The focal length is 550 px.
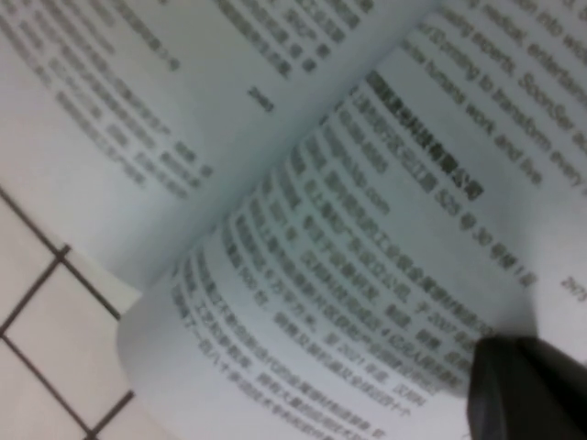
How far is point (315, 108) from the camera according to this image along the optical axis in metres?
0.16

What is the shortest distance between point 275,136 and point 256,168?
11 millimetres

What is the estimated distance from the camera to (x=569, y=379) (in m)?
0.10

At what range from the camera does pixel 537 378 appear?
9.6cm

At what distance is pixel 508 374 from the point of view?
9.8cm

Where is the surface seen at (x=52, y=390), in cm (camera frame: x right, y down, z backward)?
(-9.5, 6.3, -22.4)

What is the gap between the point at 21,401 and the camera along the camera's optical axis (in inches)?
8.99

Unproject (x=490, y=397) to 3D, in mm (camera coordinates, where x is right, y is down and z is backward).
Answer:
(36, 30, -102)

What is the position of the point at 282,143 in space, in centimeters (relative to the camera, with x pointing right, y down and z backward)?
(-0.3, -2.6, -16.4)

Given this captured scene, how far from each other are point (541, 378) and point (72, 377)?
18.1cm

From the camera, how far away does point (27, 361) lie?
0.22 m

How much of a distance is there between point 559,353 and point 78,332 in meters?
0.17

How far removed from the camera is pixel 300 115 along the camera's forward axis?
0.16 meters

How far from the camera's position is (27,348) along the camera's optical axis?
8.74 inches

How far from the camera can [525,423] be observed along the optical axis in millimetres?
83
